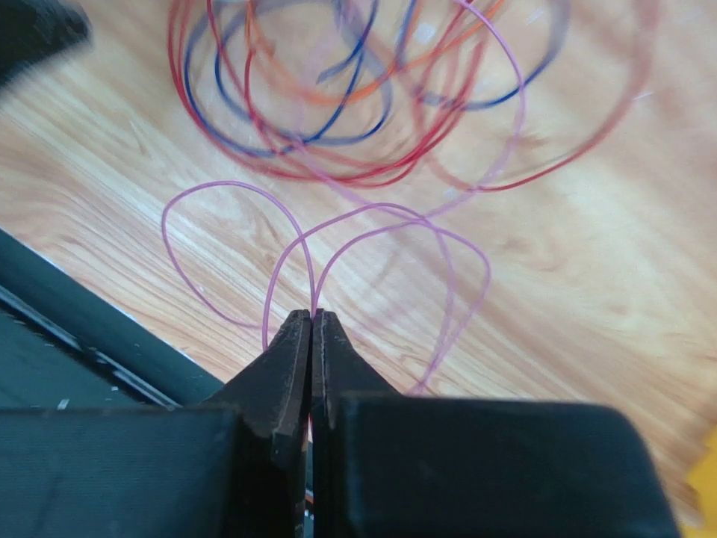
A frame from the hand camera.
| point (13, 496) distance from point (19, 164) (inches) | 10.4 |
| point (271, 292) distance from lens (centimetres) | 26.1 |
